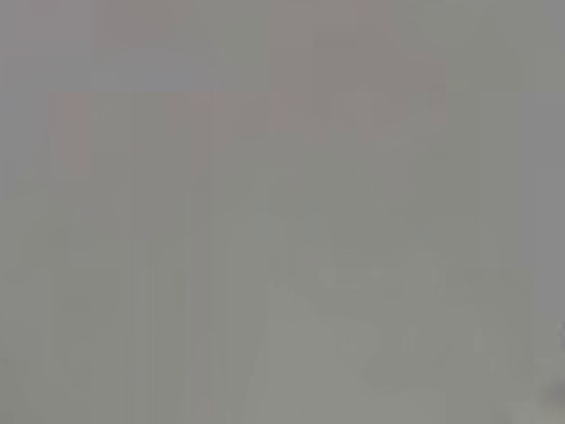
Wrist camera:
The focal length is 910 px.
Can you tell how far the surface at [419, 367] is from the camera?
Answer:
The z-distance from the camera to the surface at [419, 367] is 72.6cm.
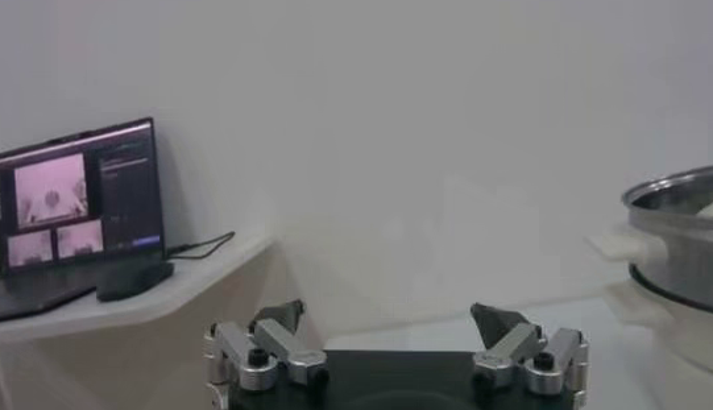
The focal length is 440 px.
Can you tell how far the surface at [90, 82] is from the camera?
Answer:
The z-distance from the camera to the surface at [90, 82] is 84.5cm.
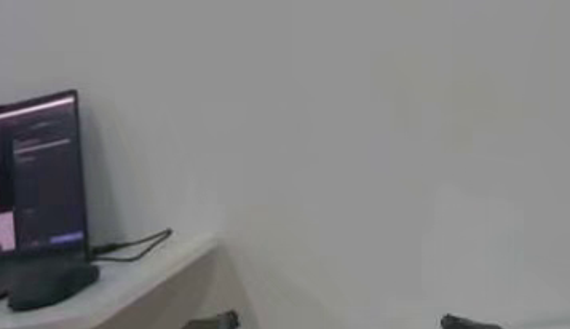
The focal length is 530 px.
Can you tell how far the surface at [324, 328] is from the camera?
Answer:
The z-distance from the camera to the surface at [324, 328] is 77.7cm.
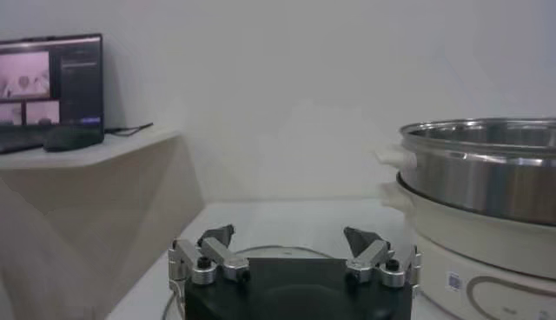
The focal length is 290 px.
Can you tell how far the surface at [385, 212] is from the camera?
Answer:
The z-distance from the camera to the surface at [385, 212] is 66.3cm.
